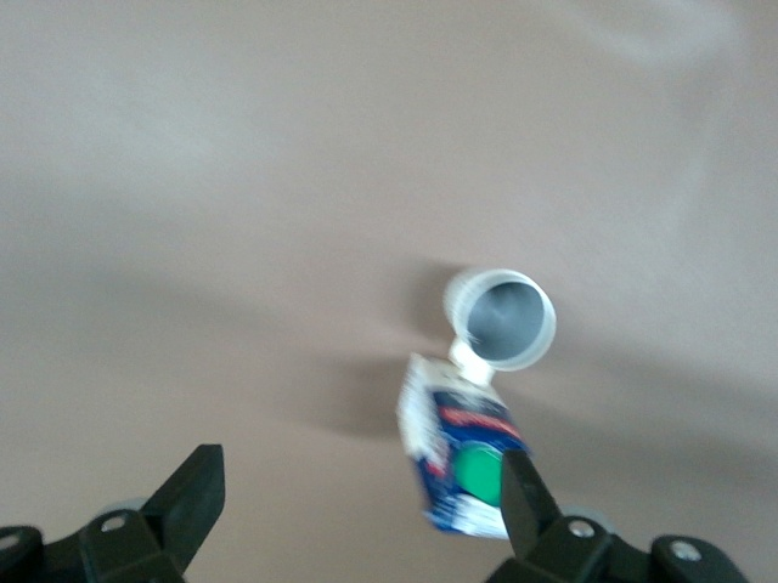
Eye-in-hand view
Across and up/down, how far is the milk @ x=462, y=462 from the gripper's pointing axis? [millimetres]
Shift 59 millimetres to the right and 70 millimetres down.

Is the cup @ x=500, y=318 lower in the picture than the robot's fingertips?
No.

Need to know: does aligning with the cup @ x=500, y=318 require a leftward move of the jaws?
no

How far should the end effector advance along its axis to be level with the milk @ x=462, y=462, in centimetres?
16.4 centimetres or so.

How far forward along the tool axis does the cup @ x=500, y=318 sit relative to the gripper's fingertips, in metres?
Around 0.338 metres forward.

